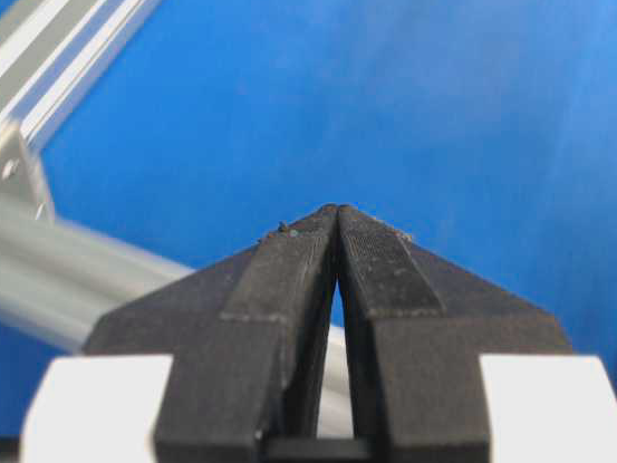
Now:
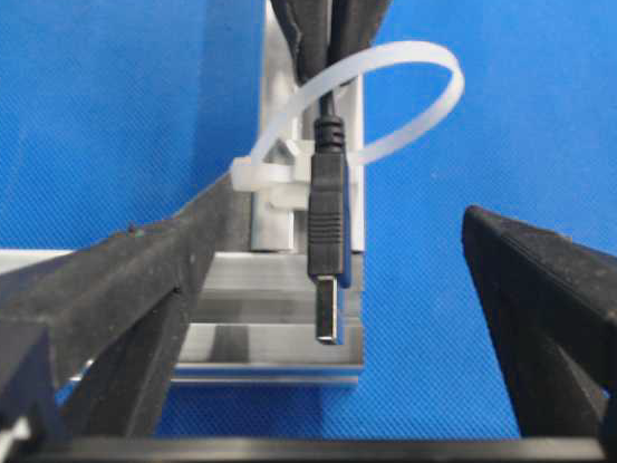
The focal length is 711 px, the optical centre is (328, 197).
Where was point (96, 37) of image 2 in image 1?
[524, 198]
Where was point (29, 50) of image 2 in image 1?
[463, 191]
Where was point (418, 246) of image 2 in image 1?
out of view
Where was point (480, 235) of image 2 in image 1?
on the gripper
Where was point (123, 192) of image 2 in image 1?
hidden
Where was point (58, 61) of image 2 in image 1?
[488, 210]
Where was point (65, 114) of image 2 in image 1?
[487, 261]
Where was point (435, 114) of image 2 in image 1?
out of view
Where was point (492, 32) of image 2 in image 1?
out of view
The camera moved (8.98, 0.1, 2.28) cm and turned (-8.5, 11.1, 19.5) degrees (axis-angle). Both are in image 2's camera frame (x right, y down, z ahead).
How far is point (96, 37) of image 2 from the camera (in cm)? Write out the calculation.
In image 1: (524, 198)
Lens distortion: small
With the camera's turn undone = (524, 198) rotated by (8.5, -11.1, -19.5) degrees = (358, 53)
Parallax in x = 358 - 96 = 262 px
Pixels from centre = 358 - 328 = 30 px
Depth = (focal length * move right - pixels from centre * move ahead) / parallax = (711 * 8.98 - 30 * 2.28) / 262 = (6384.78 - 68.4) / 262 = 6316.38 / 262 = 24.1 cm
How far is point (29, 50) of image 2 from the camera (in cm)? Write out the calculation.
In image 1: (463, 191)
Lens distortion: small
With the camera's turn undone = (463, 191) rotated by (8.5, -11.1, -19.5) degrees = (299, 66)
Parallax in x = 299 - 29 = 270 px
Pixels from centre = 299 - 328 = -29 px
Depth = (focal length * move right - pixels from centre * move ahead) / parallax = (711 * 8.98 - (-29) * 2.28) / 270 = (6384.78 - (-66.12)) / 270 = 6450.9 / 270 = 23.9 cm
